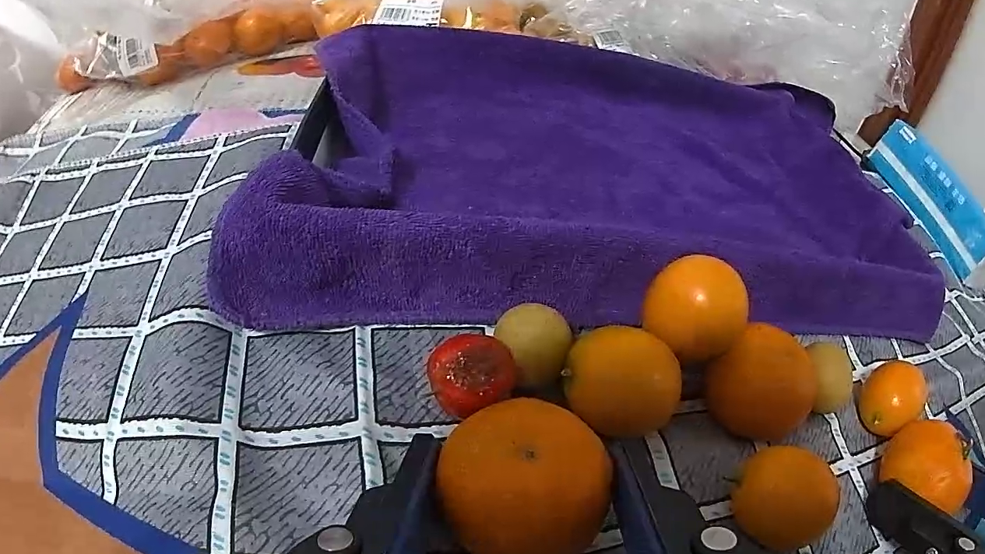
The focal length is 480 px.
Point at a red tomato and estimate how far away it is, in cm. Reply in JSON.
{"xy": [473, 374], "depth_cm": 12.4}
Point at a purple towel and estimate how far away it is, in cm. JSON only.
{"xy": [574, 191], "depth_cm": 21.0}
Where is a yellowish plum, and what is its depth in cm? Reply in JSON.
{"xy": [532, 343], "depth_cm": 13.4}
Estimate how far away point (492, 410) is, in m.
0.111
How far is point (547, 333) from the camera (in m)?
0.135
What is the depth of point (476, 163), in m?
0.212
